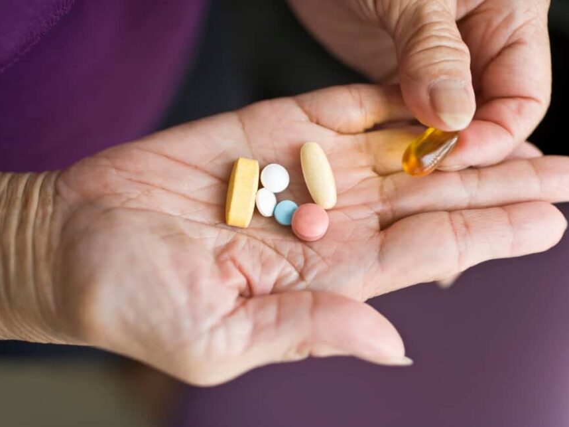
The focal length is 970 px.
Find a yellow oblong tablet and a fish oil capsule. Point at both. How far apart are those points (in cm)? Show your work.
Yellow oblong tablet: at (242, 192), depth ~ 28.3 cm
Fish oil capsule: at (428, 151), depth ~ 29.0 cm
Gap in the image plane ~ 5.6 cm
Depth gap = 29.0 - 28.3 = 0.7 cm
Total distance = sqrt(gap in the image plane**2 + depth gap**2) = sqrt(5.6**2 + 0.7**2) = 5.6 cm
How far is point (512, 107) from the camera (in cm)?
31.0
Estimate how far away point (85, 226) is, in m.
0.26
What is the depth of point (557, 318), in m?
0.36
